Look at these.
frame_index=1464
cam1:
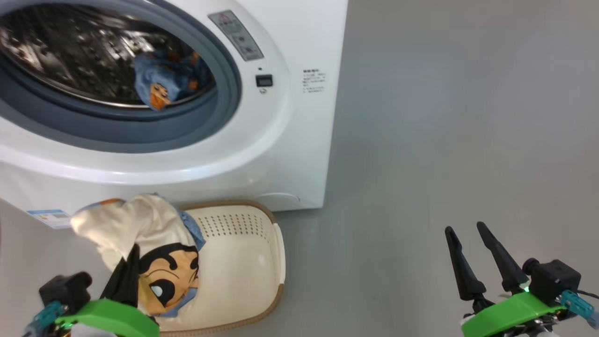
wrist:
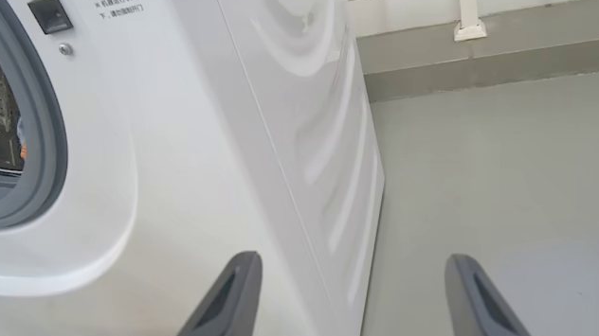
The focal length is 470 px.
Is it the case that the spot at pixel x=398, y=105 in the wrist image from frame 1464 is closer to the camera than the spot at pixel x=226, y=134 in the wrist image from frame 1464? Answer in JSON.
{"result": false}

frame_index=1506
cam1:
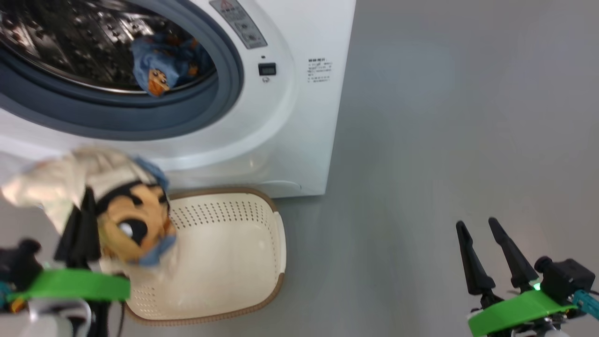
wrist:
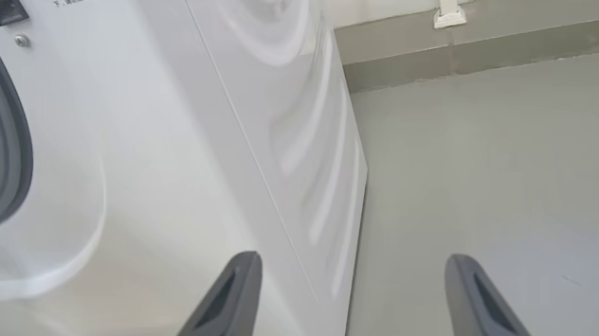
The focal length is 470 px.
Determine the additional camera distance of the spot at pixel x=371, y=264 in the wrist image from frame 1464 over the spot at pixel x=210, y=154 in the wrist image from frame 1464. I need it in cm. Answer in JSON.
{"result_cm": 32.6}

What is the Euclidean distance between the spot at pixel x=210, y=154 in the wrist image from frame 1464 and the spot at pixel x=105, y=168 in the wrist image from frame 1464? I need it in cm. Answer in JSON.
{"result_cm": 11.1}

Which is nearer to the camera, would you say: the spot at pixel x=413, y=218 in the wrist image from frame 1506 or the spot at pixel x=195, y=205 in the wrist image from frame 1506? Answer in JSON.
{"result": "spot at pixel x=195, y=205 in the wrist image from frame 1506"}

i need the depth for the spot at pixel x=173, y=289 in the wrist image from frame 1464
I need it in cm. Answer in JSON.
{"result_cm": 43.2}

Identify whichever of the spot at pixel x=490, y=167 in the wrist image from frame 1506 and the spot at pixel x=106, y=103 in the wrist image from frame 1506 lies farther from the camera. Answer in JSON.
{"result": "spot at pixel x=490, y=167 in the wrist image from frame 1506"}

